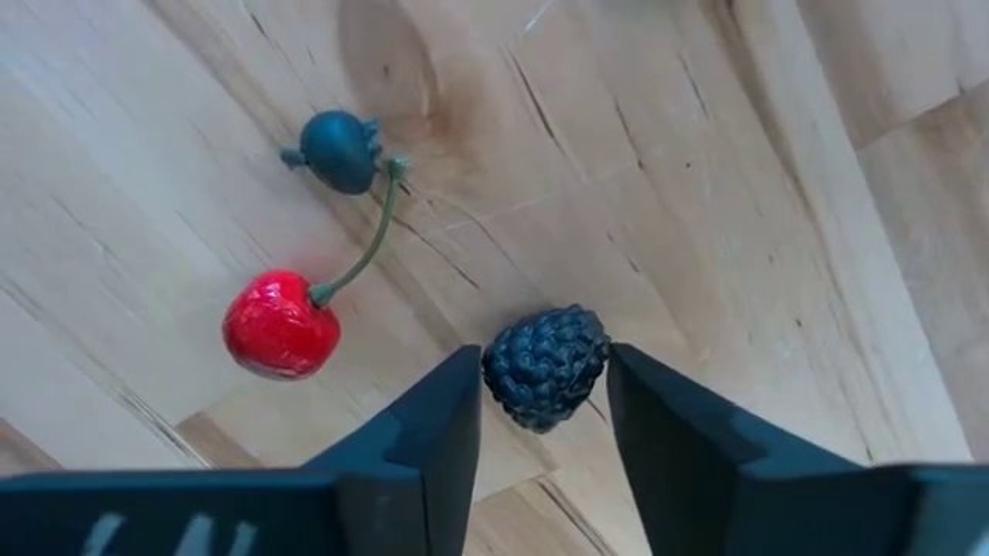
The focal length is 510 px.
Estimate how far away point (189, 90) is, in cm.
9.8
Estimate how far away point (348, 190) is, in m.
0.096
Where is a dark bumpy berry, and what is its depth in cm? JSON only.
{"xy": [544, 371], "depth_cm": 9.9}
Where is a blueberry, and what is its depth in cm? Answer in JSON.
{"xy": [342, 147], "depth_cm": 8.9}
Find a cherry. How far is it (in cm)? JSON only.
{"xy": [282, 326], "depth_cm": 10.0}
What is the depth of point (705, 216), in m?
0.101
